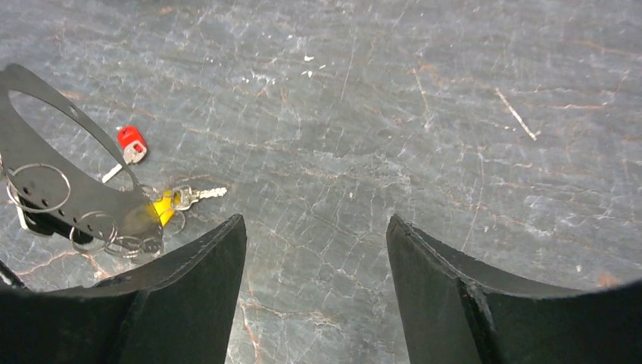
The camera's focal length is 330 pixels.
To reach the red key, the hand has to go left.
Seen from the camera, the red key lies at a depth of 0.345m.
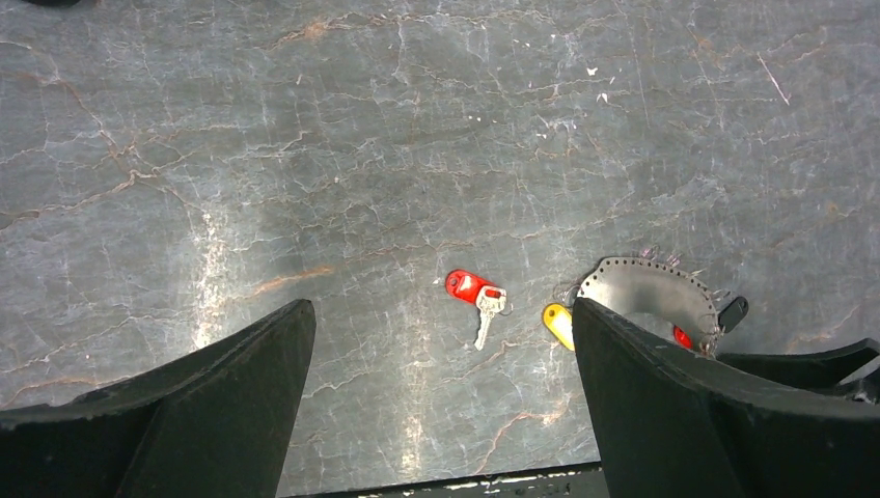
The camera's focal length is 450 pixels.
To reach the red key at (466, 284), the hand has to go right.
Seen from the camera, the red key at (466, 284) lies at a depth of 0.353m.
